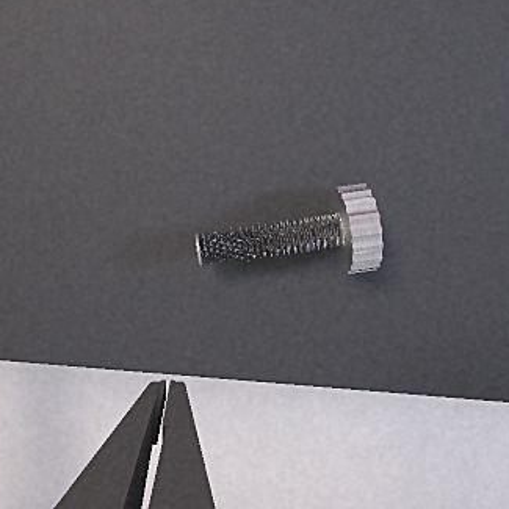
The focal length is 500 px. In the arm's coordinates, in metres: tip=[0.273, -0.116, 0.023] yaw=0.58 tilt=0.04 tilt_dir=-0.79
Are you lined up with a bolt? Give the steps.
Bolt: at (337, 229)
Going straight down, the gripper lands at: (184, 291)
Error right in the picture ≈ 0.050 m
Error up in the picture ≈ 0.028 m
Picture right, in the arm's axes = (cos(yaw), sin(yaw)) = (cos(0.58), sin(0.58)) = (0.836, 0.548)
Picture up, in the arm's axes = (-sin(yaw), cos(yaw)) = (-0.548, 0.836)
Move = error right × picture right + error up × picture up = 0.050 × (0.836, 0.548) + 0.028 × (-0.548, 0.836) = (0.026, 0.051) m
New position = tip + move = (0.273, -0.116) + (0.026, 0.051) = (0.299, -0.065) m
Distance to move = √(0.026² + 0.051²) = 0.057 m
Lined up (within 0.02 m)? 0.057 ≥ 0.02, so no
